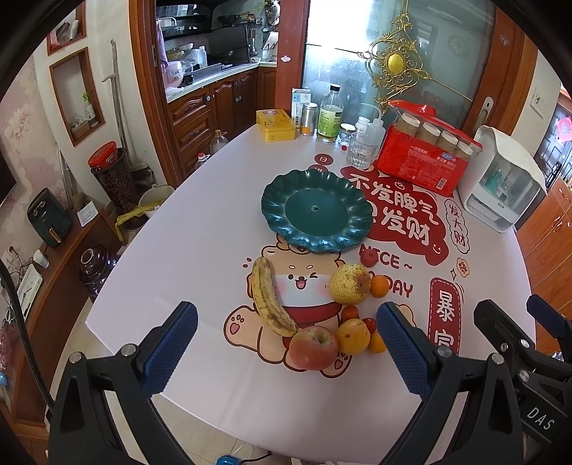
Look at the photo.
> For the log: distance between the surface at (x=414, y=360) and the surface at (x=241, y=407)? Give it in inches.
about 11.6 inches
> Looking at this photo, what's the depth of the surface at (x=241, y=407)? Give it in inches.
about 10.0 inches
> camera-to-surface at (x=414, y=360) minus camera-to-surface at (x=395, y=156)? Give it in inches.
about -18.4 inches
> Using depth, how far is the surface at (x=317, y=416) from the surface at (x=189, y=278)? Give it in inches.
about 12.5 inches
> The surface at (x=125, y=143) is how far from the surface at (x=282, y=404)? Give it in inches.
about 61.4 inches
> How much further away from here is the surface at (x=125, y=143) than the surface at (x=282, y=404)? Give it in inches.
about 30.6 inches
